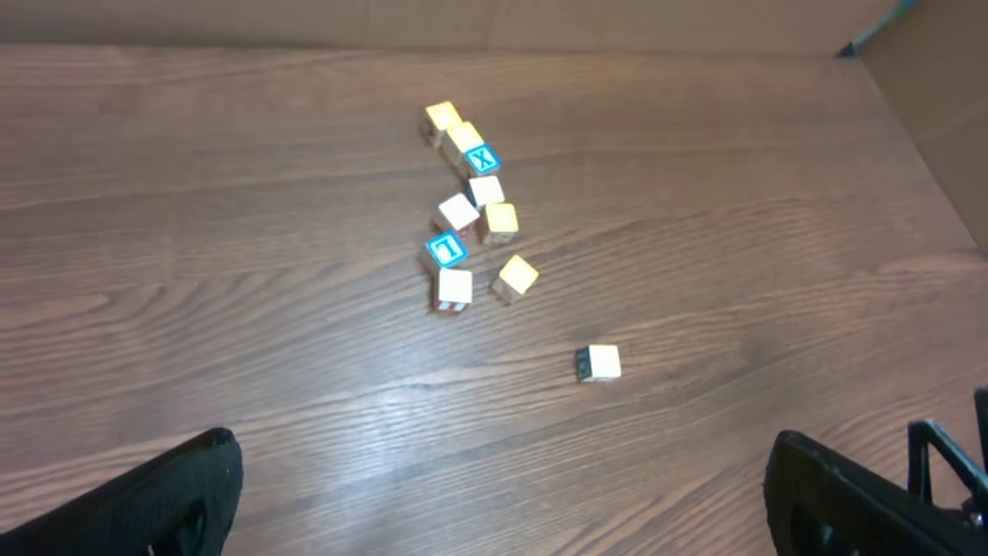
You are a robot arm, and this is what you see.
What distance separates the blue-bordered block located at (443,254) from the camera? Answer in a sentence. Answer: The camera is 464 millimetres from the blue-bordered block located at (443,254).
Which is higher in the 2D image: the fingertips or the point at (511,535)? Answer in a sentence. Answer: The fingertips are higher in the 2D image.
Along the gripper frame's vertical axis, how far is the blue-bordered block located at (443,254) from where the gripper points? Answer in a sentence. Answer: For the arm to point straight at the blue-bordered block located at (443,254), its up/down shift in the gripper's own frame is 111 millimetres down.
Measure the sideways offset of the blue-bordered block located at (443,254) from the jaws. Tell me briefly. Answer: Should be 48 millimetres to the left.
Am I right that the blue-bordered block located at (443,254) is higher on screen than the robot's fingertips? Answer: Yes.
